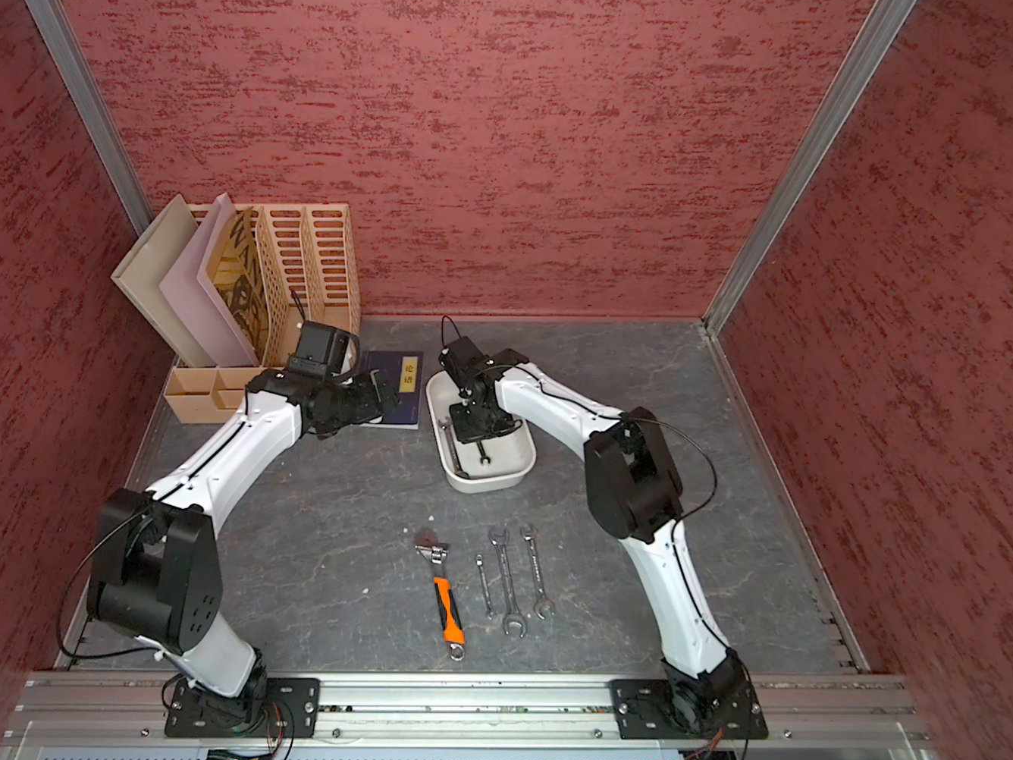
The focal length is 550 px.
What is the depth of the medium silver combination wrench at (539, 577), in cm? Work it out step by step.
Edge pixels: (532, 533), (546, 621)
Real span ≈ 13.4 cm
Span in the image = √((546 - 532)² + (621 - 533)²) = 89 px
Depth = focal length × real span / span in the image = 550 × 13.4 / 89 = 82.8 cm
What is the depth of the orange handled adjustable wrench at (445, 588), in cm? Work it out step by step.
Edge pixels: (425, 525), (465, 652)
Real span ≈ 20.1 cm
Span in the image = √((465 - 425)² + (652 - 525)²) = 133 px
Depth = focal length × real span / span in the image = 550 × 20.1 / 133 = 83.1 cm
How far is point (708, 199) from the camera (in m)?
1.039
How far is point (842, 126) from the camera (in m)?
0.893
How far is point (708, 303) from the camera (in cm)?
123.9
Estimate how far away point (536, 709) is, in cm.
76.9
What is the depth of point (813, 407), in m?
0.955
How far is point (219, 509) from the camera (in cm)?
49.4
